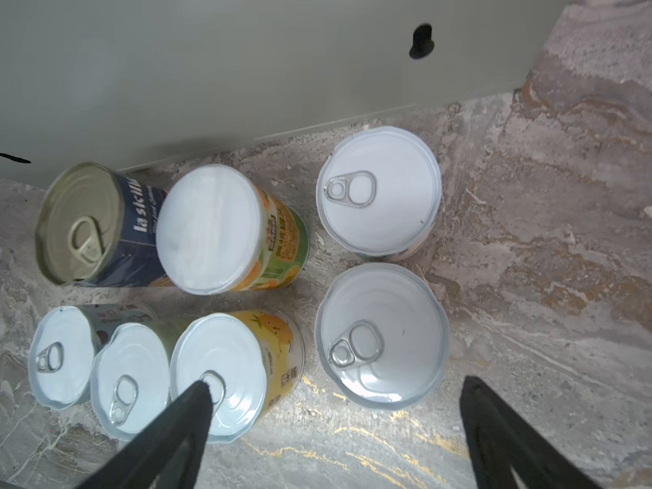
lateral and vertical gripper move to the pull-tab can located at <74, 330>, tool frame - Left 20.4 cm, down 7.3 cm
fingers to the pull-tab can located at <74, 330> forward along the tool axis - 10.6 cm
